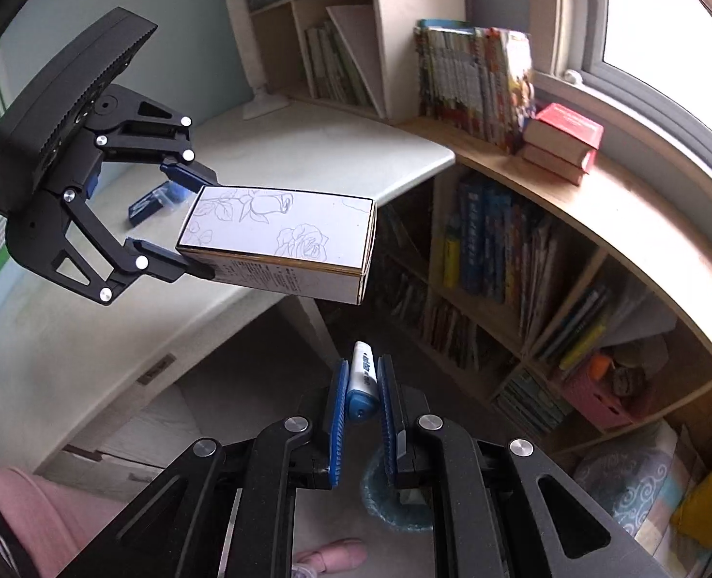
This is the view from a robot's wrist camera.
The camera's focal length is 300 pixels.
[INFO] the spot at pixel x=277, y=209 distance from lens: 14.4 centimeters
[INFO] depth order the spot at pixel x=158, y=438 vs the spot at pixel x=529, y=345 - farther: The spot at pixel x=158, y=438
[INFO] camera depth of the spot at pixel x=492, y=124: 38.0 centimeters
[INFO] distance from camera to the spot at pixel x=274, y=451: 6.3 centimeters
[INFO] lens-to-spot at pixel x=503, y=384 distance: 68.3 centimeters
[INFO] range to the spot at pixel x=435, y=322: 83.2 centimeters
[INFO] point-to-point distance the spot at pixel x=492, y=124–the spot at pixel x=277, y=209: 41.0 centimeters
